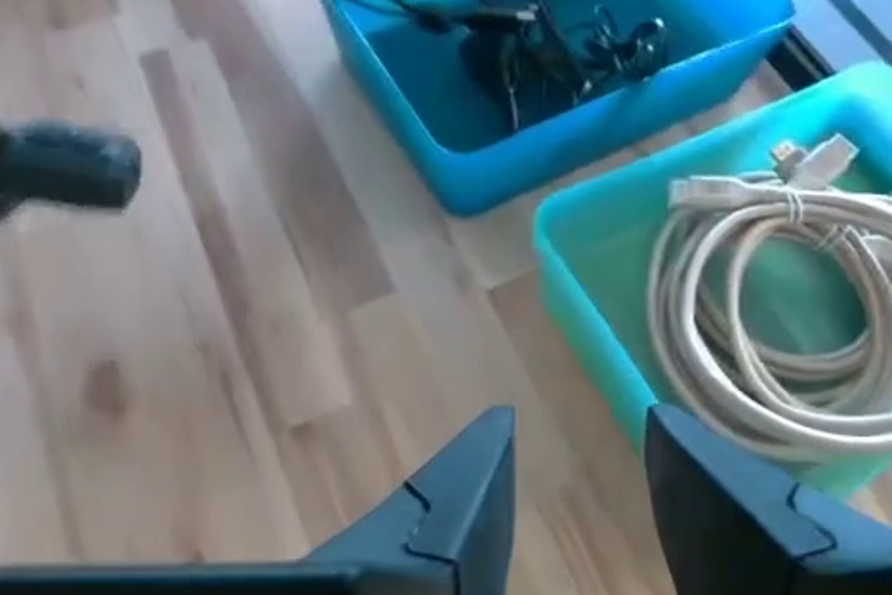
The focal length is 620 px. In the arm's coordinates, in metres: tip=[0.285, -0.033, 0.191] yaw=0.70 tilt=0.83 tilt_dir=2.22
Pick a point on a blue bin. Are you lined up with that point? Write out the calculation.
Blue bin: at (729, 16)
Where the gripper would land if lowered straight down: (528, 557)
Error right in the image: about 0.135 m
Error up in the image: about 0.347 m
Image right, in the arm's axes = (cos(yaw), sin(yaw)) = (cos(0.70), sin(0.70)) = (0.765, 0.644)
Image up, in the arm's axes = (-sin(yaw), cos(yaw)) = (-0.644, 0.765)
Move = error right * image right + error up * image up = 0.135 * (0.765, 0.644) + 0.347 * (-0.644, 0.765) = (-0.120, 0.352) m
Goal = tip + move = (0.285, -0.033) + (-0.120, 0.352) = (0.165, 0.319) m
Distance to move = sqrt((-0.120)^2 + 0.352^2) = 0.372 m
Lined up (within 0.02 m)? 0.372 >= 0.02, so no
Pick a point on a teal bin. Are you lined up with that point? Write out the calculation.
Teal bin: at (601, 218)
Where the gripper would land if lowered straight down: (528, 557)
Error right in the image: about 0.038 m
Error up in the image: about 0.172 m
Image right, in the arm's axes = (cos(yaw), sin(yaw)) = (cos(0.70), sin(0.70)) = (0.765, 0.644)
Image up, in the arm's axes = (-sin(yaw), cos(yaw)) = (-0.644, 0.765)
Move = error right * image right + error up * image up = 0.038 * (0.765, 0.644) + 0.172 * (-0.644, 0.765) = (-0.082, 0.156) m
Goal = tip + move = (0.285, -0.033) + (-0.082, 0.156) = (0.203, 0.123) m
Distance to move = sqrt((-0.082)^2 + 0.156^2) = 0.176 m
Lined up (within 0.02 m)? 0.176 >= 0.02, so no
